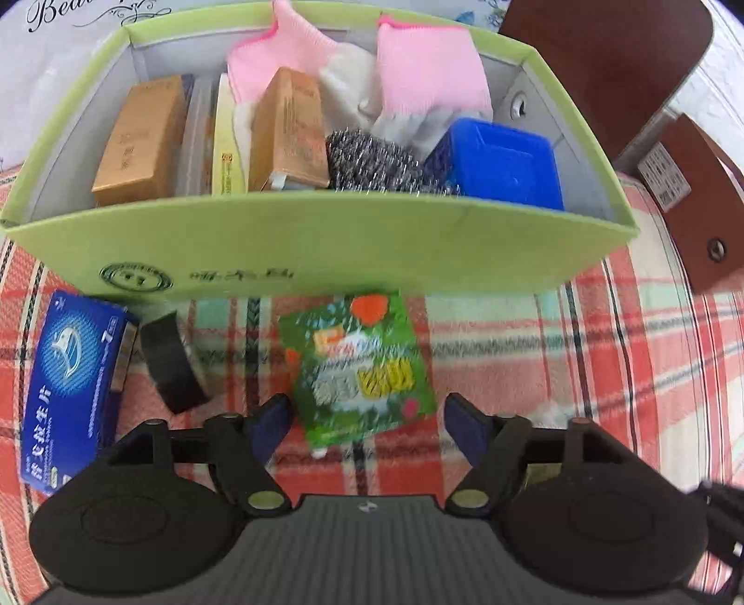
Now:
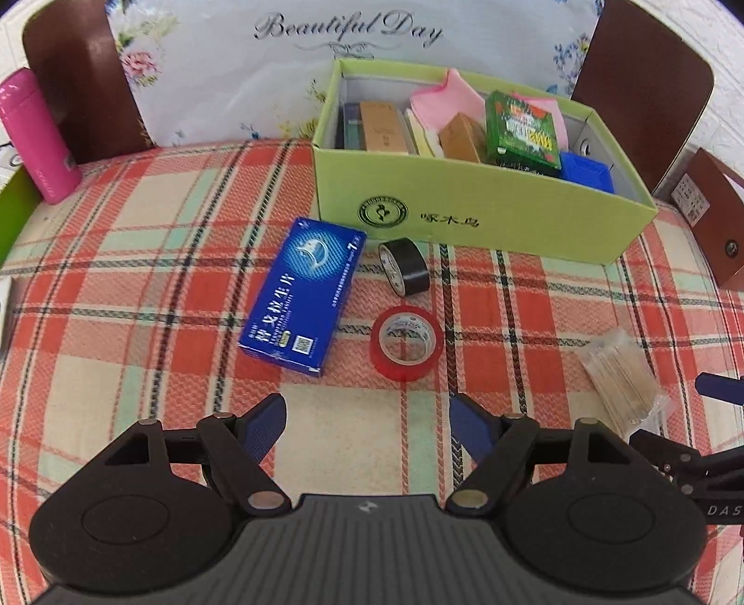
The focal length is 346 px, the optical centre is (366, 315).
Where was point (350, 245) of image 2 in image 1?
[105, 334]
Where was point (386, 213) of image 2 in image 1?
[141, 279]
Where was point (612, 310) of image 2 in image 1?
[542, 369]
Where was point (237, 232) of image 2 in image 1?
[18, 308]
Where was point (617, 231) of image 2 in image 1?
[561, 261]
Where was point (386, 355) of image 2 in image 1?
hidden
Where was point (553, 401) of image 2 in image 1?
hidden
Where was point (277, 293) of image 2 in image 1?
[38, 416]
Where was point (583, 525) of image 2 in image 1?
on the gripper
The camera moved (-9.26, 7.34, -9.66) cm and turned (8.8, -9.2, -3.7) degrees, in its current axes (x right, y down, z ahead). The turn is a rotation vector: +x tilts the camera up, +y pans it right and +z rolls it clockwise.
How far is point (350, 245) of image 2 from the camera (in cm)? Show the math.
In image 1: (105, 334)
Lens distortion: too large to triangulate
Depth ≈ 24.4 cm
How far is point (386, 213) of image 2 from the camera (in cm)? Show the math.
In image 1: (141, 279)
Lens distortion: too large to triangulate
Depth ≈ 24.3 cm
